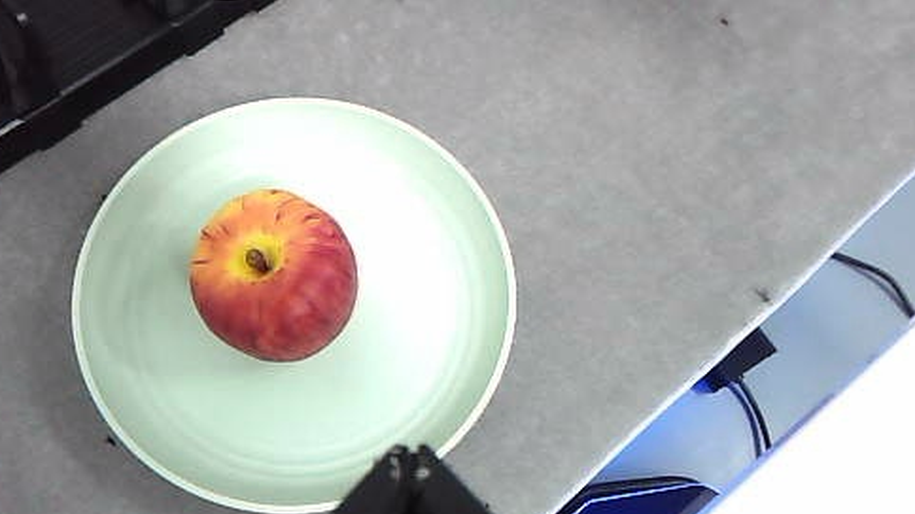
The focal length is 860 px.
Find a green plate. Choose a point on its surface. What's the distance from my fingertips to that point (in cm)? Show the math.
Where the fingertips would meet: at (408, 474), depth ≈ 13.3 cm
Green plate: at (254, 433), depth ≈ 38.5 cm
Ahead = object depth − fingertip depth = 38.5 − 13.3 = 25.2 cm
Right of the fingertips ≈ -7.0 cm
Down from the fingertips ≈ 3.3 cm
Total distance = √(ahead² + right² + down²) = √(25.2² + (-7.0)² + 3.3²) = 26.4 cm
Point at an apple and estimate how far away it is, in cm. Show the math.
Location: (271, 263)
Opposite edges: (199, 238), (350, 313)
Size in pixels = √((350 − 199)² + (313 − 238)²) = 169 px
Actual size ≈ 7.1 cm
Distance from the camera = focal length × actual size / size in pixels = 860 × 7.1 / 169 = 36.1 cm
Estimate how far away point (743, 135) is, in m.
0.458
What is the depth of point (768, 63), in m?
0.473
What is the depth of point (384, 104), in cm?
45.3
